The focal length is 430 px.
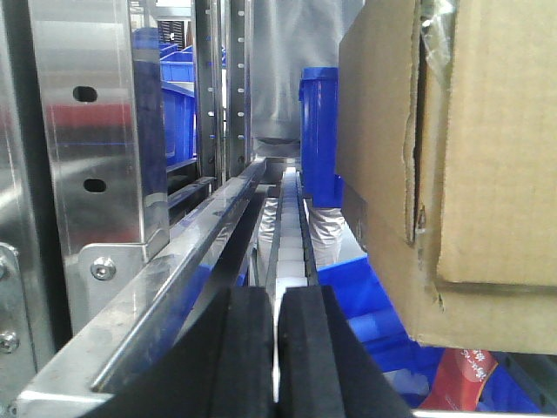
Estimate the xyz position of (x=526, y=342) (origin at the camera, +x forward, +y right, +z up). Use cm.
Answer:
(22.2, 13.2, -7.8)

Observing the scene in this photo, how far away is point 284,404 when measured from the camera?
0.226 feet

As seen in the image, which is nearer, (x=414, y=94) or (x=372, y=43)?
(x=414, y=94)

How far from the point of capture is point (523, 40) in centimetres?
17.8

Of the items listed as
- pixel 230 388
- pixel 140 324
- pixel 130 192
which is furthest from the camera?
pixel 130 192

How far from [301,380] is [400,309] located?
7.24 inches

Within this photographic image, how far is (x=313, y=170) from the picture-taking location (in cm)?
58.6

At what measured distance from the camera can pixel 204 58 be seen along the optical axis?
2.878 feet

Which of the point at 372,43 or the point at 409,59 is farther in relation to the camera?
the point at 372,43

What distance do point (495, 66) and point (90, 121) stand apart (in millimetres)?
201

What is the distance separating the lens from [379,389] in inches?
2.73

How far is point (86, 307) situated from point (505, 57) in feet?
0.875

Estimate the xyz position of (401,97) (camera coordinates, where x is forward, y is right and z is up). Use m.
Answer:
(0.223, 0.069, 0.047)

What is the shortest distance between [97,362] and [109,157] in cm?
11.5

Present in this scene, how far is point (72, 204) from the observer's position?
255 mm

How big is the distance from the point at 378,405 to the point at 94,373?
0.463ft

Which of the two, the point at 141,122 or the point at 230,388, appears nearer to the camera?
the point at 230,388

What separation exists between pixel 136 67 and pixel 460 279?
0.193 metres

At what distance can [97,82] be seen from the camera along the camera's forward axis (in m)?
0.231

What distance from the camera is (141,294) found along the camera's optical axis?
235 mm

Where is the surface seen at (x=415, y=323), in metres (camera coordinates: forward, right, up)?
(0.220, 0.075, -0.068)

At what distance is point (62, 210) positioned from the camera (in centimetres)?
25.7

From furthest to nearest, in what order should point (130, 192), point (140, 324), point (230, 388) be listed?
point (130, 192) → point (140, 324) → point (230, 388)
